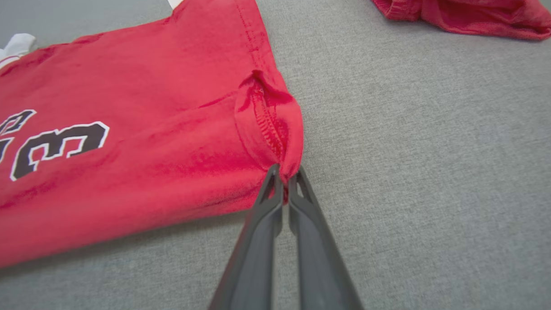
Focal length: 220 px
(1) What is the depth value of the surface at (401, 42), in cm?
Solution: 18.9 centimeters.
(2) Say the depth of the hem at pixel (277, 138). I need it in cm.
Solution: 12.5 centimeters.
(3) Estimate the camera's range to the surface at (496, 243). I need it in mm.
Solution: 114 millimeters.
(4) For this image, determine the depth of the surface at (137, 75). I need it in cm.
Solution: 19.3 centimeters.
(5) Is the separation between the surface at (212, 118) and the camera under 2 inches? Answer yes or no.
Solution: No.
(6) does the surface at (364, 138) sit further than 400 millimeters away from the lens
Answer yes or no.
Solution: No.
